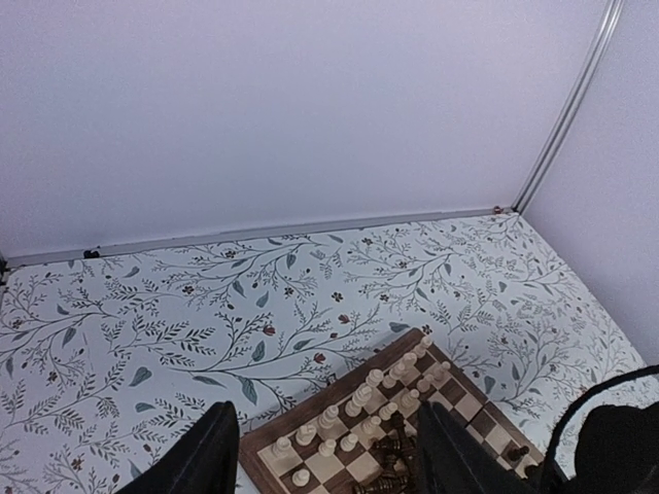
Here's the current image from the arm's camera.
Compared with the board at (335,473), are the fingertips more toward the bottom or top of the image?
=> Top.
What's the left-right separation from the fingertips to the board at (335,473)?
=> Right 0.3 inches.
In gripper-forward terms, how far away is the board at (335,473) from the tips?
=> 4.3 inches.
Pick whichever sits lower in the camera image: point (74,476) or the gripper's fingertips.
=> Point (74,476).
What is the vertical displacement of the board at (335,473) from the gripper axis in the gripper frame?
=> Down 9.8 inches.
